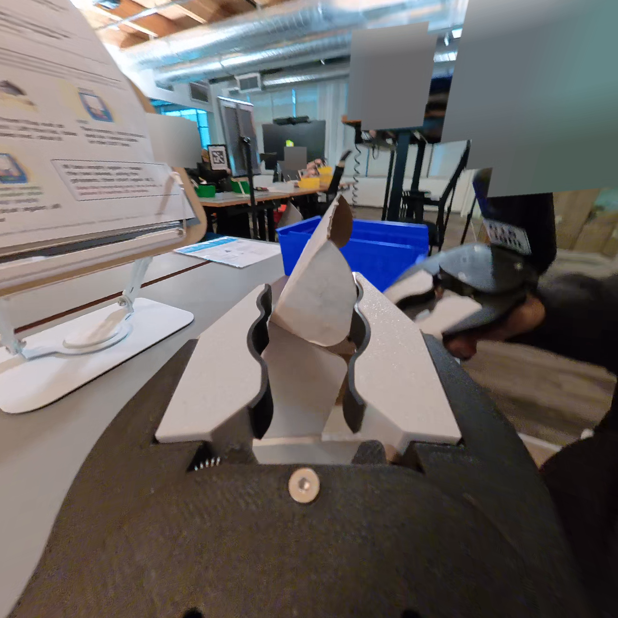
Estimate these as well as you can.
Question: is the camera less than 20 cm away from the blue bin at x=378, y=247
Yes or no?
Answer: no

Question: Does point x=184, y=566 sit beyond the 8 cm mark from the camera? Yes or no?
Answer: no

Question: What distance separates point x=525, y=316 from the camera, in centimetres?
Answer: 24.5 cm

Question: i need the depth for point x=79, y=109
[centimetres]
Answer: 27.9 cm

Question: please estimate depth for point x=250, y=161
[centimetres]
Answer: 132.3 cm

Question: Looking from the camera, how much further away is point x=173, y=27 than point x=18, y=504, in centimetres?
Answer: 463.6 cm

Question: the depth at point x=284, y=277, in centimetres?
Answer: 59.0 cm

